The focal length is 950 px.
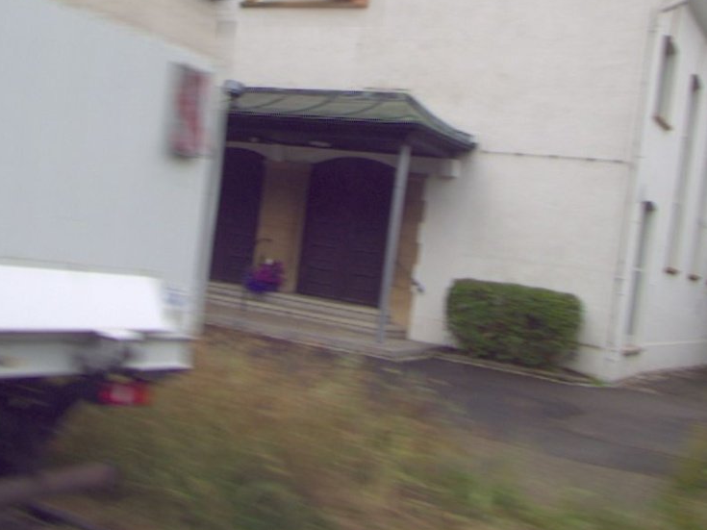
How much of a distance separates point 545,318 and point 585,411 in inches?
110

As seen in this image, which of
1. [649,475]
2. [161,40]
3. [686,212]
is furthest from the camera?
[686,212]

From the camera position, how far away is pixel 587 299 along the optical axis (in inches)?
552

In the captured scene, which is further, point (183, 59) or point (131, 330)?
point (183, 59)

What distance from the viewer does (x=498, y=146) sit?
14.7 metres

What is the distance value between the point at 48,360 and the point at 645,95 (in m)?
11.9

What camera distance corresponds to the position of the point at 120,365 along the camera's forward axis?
13.6 feet

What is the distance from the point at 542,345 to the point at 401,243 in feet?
9.52

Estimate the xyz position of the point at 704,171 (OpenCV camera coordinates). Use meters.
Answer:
(7.09, -1.83, 19.93)

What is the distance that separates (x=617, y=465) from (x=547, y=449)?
0.57 meters

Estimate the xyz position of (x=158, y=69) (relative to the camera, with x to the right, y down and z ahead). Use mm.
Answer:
(-923, -886, 4394)

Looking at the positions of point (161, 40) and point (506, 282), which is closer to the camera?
point (161, 40)

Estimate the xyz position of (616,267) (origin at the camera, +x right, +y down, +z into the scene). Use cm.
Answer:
(374, 4, 1399)

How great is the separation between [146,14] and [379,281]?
11860mm

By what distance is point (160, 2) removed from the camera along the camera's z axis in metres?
4.38

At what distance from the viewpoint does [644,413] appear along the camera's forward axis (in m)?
11.4

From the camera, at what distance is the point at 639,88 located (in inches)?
547

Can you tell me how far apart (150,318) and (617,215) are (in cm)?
1063

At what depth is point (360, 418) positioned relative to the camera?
6.00 m

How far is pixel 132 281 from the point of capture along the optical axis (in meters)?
4.35

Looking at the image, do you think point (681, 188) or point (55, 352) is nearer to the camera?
point (55, 352)

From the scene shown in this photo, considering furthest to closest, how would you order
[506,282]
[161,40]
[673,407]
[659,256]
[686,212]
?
[686,212]
[659,256]
[506,282]
[673,407]
[161,40]

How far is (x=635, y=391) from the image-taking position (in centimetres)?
1366
